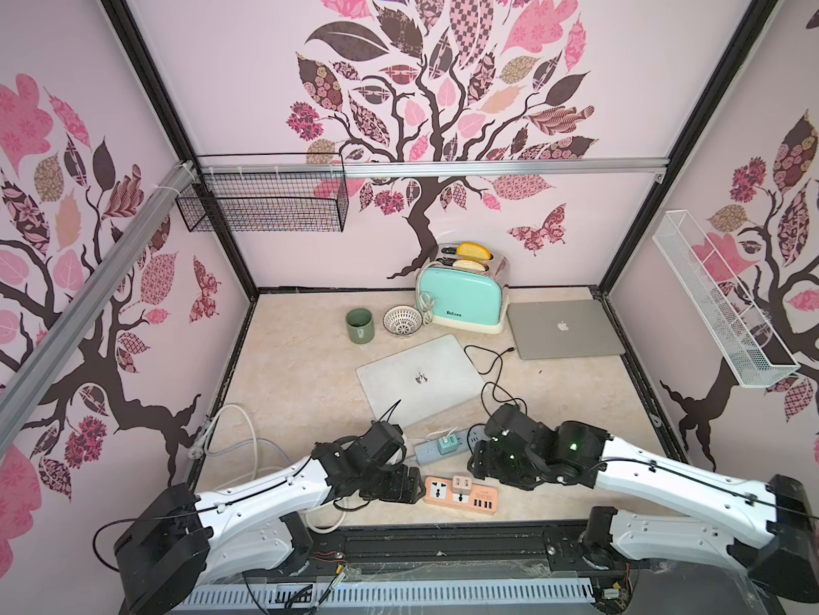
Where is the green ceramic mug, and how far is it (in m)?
(360, 322), 1.077 m
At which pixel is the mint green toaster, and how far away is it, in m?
(467, 292), 1.022 m
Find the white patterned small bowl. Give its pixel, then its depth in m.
(402, 321), 1.132 m
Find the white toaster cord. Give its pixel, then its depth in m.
(426, 305), 1.045 m
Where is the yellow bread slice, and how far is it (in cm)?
(465, 250), 107.2 cm
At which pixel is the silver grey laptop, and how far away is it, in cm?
(540, 330), 111.5 cm
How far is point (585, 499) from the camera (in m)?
0.823
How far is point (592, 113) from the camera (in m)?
0.863
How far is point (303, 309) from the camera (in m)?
1.196
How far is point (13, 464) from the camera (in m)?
0.523
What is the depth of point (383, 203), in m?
1.047
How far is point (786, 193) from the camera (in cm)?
67.2
